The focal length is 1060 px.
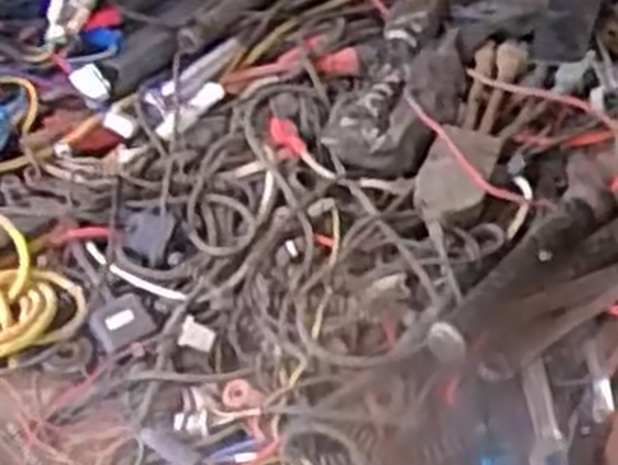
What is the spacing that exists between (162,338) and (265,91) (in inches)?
9.30

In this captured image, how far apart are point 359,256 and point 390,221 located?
0.03 m

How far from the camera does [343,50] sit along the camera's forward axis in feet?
2.73

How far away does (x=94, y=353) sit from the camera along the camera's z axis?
0.66 m

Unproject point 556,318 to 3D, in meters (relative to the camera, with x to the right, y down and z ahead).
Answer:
(0.155, 0.054, 0.654)

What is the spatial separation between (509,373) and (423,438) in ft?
0.23

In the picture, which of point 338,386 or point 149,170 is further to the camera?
point 149,170

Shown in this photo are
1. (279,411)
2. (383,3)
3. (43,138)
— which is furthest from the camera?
(383,3)

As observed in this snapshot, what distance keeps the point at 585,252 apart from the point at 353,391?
179mm

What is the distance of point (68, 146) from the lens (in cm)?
75.7

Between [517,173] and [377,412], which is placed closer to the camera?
[377,412]

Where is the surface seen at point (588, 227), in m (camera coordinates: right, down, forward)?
(0.179, -0.003, 0.672)

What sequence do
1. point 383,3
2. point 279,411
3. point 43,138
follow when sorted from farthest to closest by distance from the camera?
point 383,3 → point 43,138 → point 279,411

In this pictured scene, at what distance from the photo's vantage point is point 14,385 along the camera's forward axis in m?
0.64

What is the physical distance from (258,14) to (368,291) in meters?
0.28

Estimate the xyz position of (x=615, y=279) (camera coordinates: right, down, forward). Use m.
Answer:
(0.197, 0.030, 0.672)

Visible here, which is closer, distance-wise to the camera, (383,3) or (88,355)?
(88,355)

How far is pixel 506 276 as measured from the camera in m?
0.63

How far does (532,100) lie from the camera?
771mm

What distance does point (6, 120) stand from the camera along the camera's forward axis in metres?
0.75

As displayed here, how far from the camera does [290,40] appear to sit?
839mm

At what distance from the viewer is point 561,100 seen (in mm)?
769

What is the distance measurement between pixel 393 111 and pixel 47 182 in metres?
0.24
